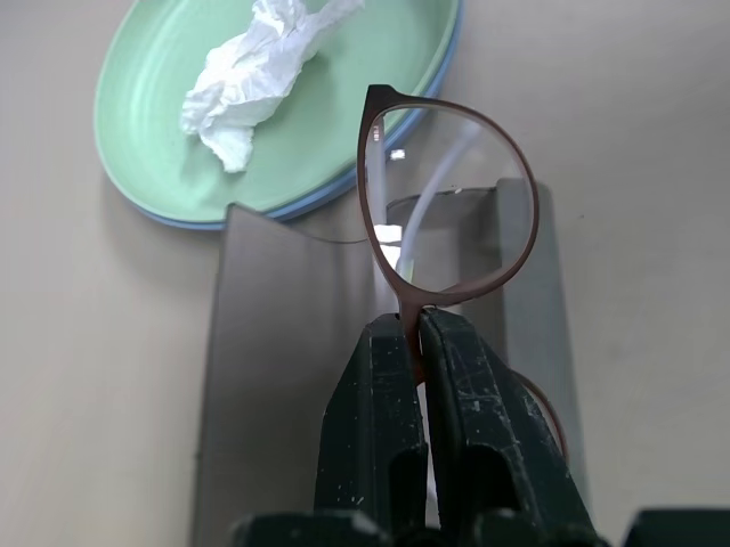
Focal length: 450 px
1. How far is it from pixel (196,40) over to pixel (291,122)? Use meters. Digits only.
0.113
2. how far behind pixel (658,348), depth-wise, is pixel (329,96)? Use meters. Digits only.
0.076
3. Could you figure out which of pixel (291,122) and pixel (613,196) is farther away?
pixel (291,122)
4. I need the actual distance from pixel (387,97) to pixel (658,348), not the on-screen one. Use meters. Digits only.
0.116
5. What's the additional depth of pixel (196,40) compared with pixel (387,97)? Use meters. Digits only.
0.145
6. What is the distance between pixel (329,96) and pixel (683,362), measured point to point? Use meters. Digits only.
0.181
